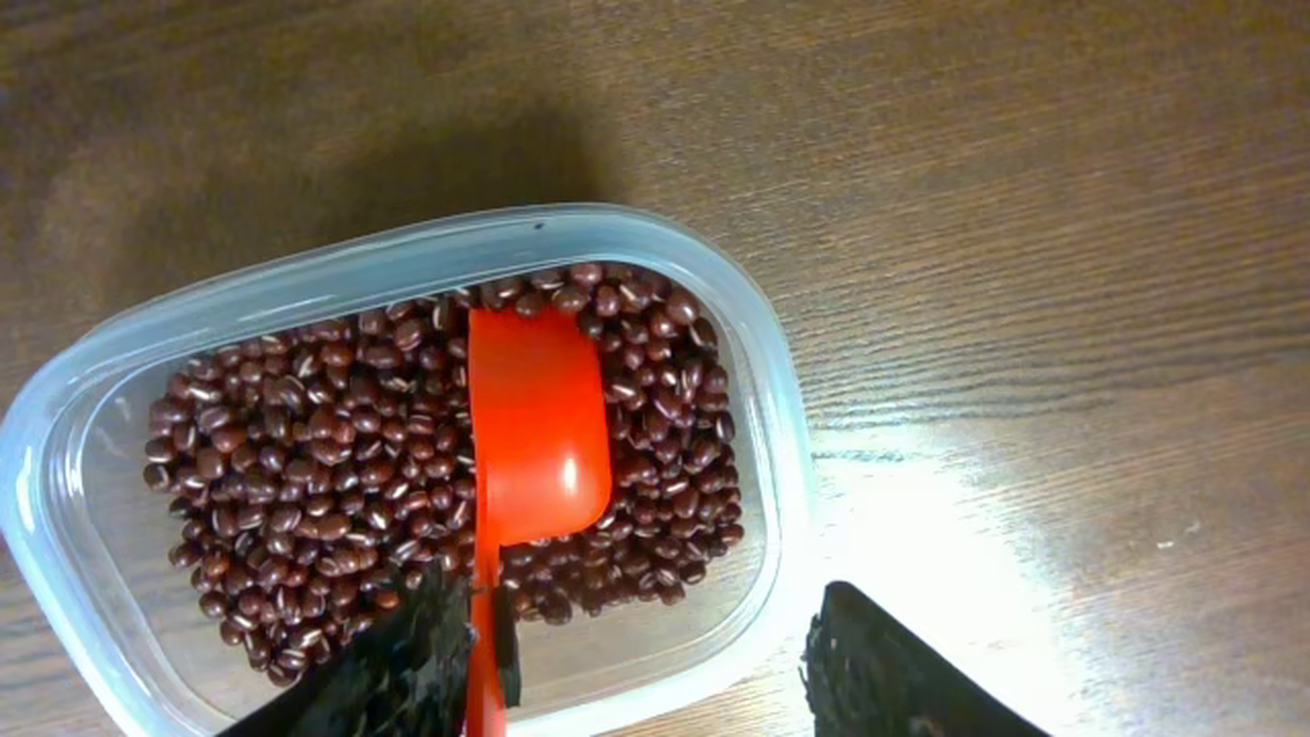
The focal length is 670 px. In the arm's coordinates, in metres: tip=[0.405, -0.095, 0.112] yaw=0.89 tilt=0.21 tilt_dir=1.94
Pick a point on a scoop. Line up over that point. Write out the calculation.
Scoop: pixel (537, 418)
Where the gripper would land: (619, 441)
Gap right in the image ≈ -0.018 m
Gap up in the image ≈ 0.011 m
Image right, in the arm's axes = (cos(yaw), sin(yaw)) = (cos(0.89), sin(0.89)) = (0.629, 0.777)
Image up, in the arm's axes = (-sin(yaw), cos(yaw)) = (-0.777, 0.629)
Move = gap right × image right + gap up × image up = -0.018 × (0.629, 0.777) + 0.011 × (-0.777, 0.629) = (-0.020, -0.007) m
New position = tip + move = (0.405, -0.095) + (-0.020, -0.007) = (0.385, -0.102) m
Distance to move = √((-0.020)² + (-0.007)²) = 0.021 m
Lined up already (within 0.02 m)? 0.021 ≥ 0.02, so no
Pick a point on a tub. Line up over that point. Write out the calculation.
Tub: pixel (768, 389)
Where the gripper would land: (619, 441)
Gap right in the image ≈ 0.029 m
Gap up in the image ≈ 0.020 m
Image right, in the arm's axes = (cos(yaw), sin(yaw)) = (cos(0.89), sin(0.89)) = (0.629, 0.777)
Image up, in the arm's axes = (-sin(yaw), cos(yaw)) = (-0.777, 0.629)
Move = gap right × image right + gap up × image up = 0.029 × (0.629, 0.777) + 0.020 × (-0.777, 0.629) = (0.003, 0.035) m
New position = tip + move = (0.405, -0.095) + (0.003, 0.035) = (0.408, -0.060) m
Distance to move = √(0.003² + 0.035²) = 0.035 m
Lined up already (within 0.02 m)? 0.035 ≥ 0.02, so no
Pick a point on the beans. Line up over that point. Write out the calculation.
Beans: pixel (287, 471)
Where the gripper would land: (619, 441)
Gap right in the image ≈ -0.077 m
Gap up in the image ≈ -0.005 m
Image right, in the arm's axes = (cos(yaw), sin(yaw)) = (cos(0.89), sin(0.89)) = (0.629, 0.777)
Image up, in the arm's axes = (-sin(yaw), cos(yaw)) = (-0.777, 0.629)
Move = gap right × image right + gap up × image up = -0.077 × (0.629, 0.777) + (-0.005) × (-0.777, 0.629) = (-0.045, -0.063) m
New position = tip + move = (0.405, -0.095) + (-0.045, -0.063) = (0.360, -0.158) m
Distance to move = √((-0.045)² + (-0.063)²) = 0.077 m
Lined up already (within 0.02 m)? 0.077 ≥ 0.02, so no
